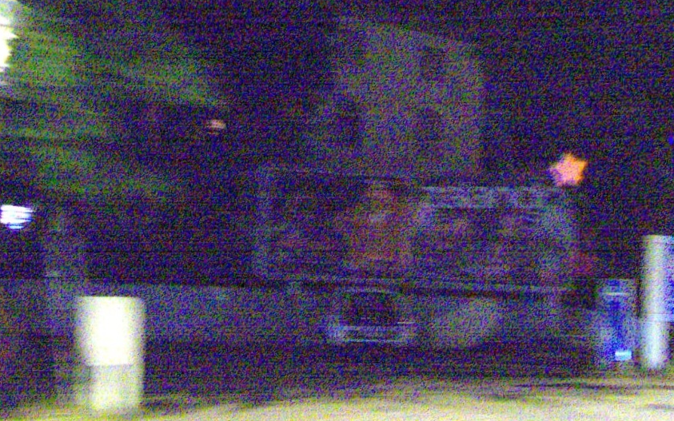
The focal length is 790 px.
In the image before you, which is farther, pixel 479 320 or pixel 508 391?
pixel 479 320

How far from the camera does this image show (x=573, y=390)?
1069 centimetres

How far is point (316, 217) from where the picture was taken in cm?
2031

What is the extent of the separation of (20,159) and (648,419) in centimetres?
691

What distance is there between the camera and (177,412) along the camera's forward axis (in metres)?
7.90

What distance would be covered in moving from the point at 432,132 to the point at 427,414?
21.9 metres

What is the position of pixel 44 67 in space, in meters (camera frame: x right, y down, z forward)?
(-2.09, -0.99, 5.49)

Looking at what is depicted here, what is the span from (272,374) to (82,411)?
521 centimetres

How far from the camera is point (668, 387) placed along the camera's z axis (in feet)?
36.8

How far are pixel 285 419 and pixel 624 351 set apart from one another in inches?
436

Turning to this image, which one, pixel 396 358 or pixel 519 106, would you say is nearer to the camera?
pixel 396 358

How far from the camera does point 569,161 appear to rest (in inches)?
694

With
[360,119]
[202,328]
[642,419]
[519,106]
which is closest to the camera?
[642,419]

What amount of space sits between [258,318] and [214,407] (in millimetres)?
12231

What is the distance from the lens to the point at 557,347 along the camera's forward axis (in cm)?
1868

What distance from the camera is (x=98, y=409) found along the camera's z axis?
7.26 metres

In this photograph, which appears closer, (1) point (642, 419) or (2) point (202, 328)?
(1) point (642, 419)

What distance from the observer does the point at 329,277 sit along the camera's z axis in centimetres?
2127

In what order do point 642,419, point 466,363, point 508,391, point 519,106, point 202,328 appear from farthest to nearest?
point 202,328 > point 519,106 > point 466,363 > point 508,391 > point 642,419

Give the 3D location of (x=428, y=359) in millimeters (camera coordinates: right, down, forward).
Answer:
(1757, 2827, 15719)

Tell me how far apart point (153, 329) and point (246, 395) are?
11.2 m

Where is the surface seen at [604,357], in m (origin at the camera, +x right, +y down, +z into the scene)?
(4.65, 2.52, 14.58)

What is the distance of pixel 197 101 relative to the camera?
686cm
